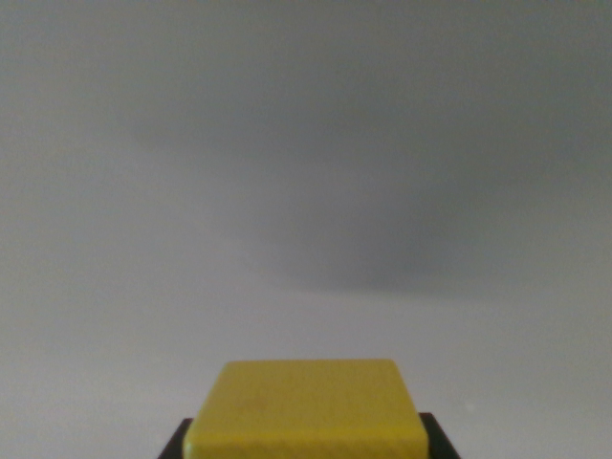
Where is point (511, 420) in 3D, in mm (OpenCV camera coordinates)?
(78, 72, 230)

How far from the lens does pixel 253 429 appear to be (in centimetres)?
10.9

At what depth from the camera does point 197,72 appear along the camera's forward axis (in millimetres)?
218

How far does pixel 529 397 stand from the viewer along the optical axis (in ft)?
0.750

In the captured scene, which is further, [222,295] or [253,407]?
[222,295]

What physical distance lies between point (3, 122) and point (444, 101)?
16.5 centimetres

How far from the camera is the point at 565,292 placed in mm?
224

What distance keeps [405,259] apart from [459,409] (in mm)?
63

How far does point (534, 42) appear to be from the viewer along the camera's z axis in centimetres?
21.5

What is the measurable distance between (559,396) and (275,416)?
0.156 m

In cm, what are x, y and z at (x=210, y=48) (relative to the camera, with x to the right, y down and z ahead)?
(-3.7, -6.9, 21.7)

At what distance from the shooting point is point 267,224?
224mm

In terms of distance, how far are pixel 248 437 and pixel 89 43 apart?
170 millimetres

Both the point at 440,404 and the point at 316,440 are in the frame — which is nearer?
the point at 316,440

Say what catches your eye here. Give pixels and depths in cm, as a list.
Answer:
- yellow cube (308, 406): 11.8 cm

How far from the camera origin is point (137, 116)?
0.220 m

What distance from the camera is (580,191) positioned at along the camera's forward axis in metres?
0.220

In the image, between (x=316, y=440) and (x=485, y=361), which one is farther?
(x=485, y=361)
